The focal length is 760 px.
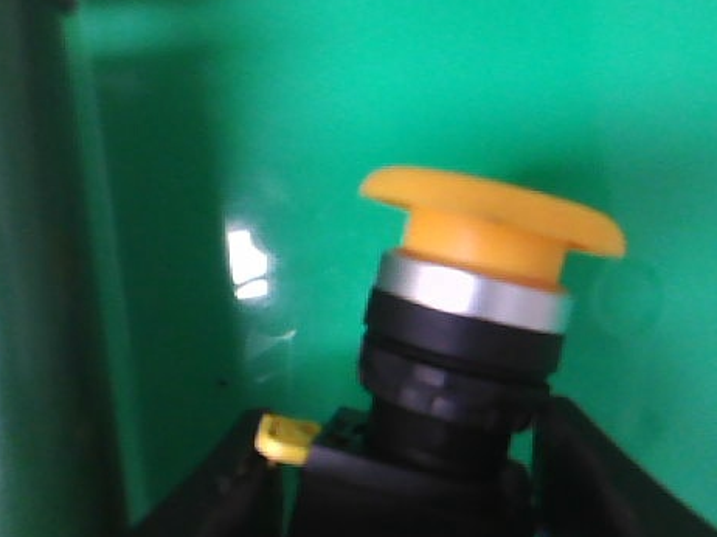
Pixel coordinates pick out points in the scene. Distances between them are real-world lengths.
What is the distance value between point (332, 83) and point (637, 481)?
0.324 feet

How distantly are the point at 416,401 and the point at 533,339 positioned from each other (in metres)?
0.017

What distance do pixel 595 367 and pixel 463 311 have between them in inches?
2.80

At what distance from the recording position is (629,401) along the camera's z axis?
6.18 inches

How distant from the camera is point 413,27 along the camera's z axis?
0.154 metres

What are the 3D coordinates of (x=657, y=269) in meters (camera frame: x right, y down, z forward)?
(0.063, 0.000, 0.156)

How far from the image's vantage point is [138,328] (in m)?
0.153

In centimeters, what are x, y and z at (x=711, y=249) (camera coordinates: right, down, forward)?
(7.4, -0.4, 15.6)

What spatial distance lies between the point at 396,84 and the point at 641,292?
0.067 metres

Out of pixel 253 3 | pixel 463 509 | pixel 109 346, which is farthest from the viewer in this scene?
pixel 253 3

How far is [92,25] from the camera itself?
152 mm

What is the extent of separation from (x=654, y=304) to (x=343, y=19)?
87mm

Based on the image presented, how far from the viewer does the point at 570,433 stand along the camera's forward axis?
3.90 inches

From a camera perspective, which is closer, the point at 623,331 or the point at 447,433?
the point at 447,433

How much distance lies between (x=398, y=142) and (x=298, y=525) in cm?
8.7

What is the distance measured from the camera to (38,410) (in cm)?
11.5

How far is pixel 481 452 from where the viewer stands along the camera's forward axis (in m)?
0.099

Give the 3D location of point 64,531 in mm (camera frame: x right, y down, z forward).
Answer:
(-43, 38, 116)

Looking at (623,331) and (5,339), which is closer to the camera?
(5,339)

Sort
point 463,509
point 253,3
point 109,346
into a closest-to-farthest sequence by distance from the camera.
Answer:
point 463,509
point 109,346
point 253,3

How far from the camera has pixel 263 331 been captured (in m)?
0.154

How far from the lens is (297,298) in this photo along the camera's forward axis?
15.5 centimetres

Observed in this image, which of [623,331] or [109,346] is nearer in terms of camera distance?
[109,346]
